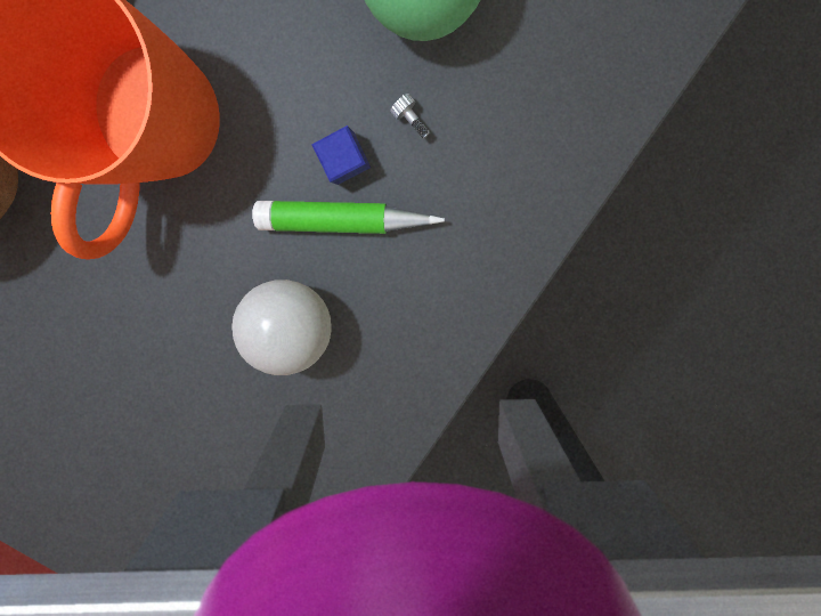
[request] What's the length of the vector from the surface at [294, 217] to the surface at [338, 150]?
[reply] 0.047 m.
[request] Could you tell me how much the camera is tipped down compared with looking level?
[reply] 78°.
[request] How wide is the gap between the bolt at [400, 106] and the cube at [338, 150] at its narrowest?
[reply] 0.025 m.
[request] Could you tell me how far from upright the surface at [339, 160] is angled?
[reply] 90°.
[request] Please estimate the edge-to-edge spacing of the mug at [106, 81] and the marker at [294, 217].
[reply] 0.041 m.
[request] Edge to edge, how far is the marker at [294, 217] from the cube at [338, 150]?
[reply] 0.011 m.
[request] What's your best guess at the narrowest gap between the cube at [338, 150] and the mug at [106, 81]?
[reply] 0.060 m.
